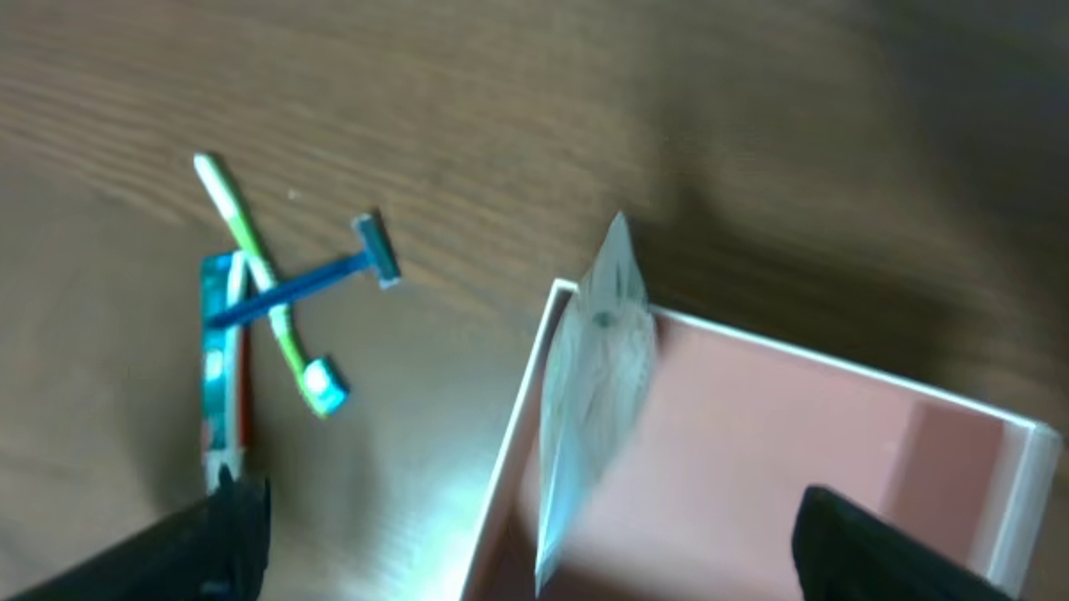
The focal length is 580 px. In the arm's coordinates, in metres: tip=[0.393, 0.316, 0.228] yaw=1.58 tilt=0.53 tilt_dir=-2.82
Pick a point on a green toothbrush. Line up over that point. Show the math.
Green toothbrush: at (324, 392)
Spot straight below the gripper: (605, 410)
Gap right in the picture ≈ -0.166 m
Gap up in the picture ≈ 0.009 m
Picture right, in the arm's axes = (cos(yaw), sin(yaw)) = (cos(1.58), sin(1.58)) = (-0.009, 1.000)
Picture up, in the arm's axes = (-sin(yaw), cos(yaw)) = (-1.000, -0.009)
Move = gap right · picture right + gap up · picture up = -0.166 · (-0.009, 1.000) + 0.009 · (-1.000, -0.009) = (-0.008, -0.166) m
New position = tip + move = (0.393, 0.316) + (-0.008, -0.166) = (0.385, 0.150) m
Distance to move = √((-0.008)² + (-0.166)²) = 0.166 m
Lined up already (within 0.02 m)? 0.166 ≥ 0.02, so no
